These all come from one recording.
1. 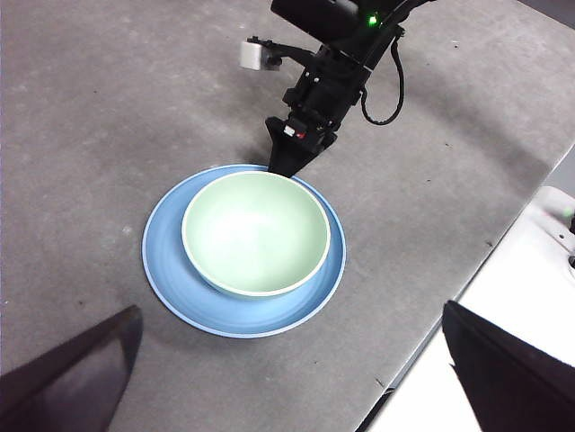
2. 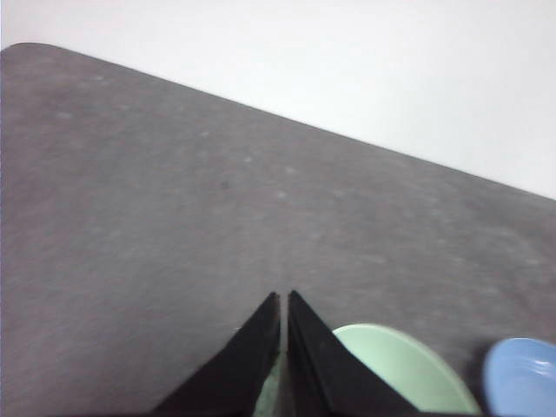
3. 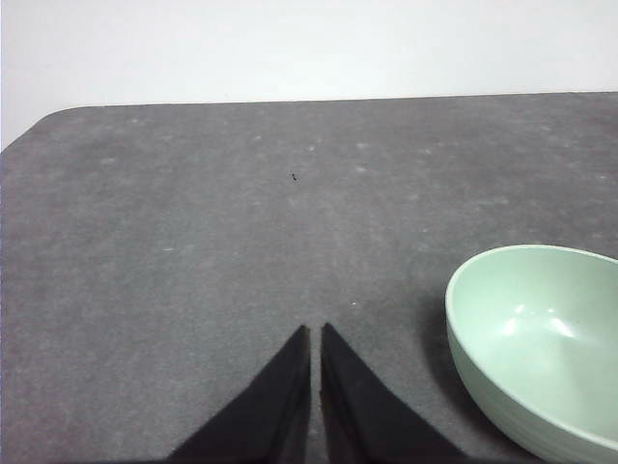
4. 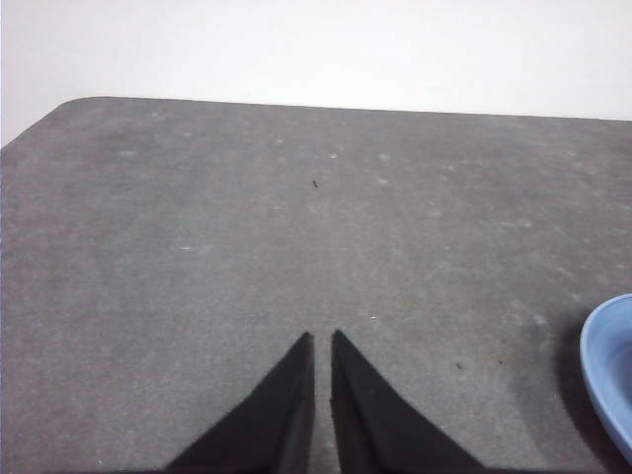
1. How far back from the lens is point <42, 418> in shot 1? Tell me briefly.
80 mm, roughly.
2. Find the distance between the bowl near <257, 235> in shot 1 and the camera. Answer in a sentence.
It's about 439 mm away.
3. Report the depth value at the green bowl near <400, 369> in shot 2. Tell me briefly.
About 321 mm.
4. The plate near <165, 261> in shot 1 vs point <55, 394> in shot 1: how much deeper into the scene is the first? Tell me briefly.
321 mm behind.
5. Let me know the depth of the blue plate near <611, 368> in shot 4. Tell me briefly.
Approximately 280 mm.
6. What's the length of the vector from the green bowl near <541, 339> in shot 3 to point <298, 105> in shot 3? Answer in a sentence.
I get 525 mm.
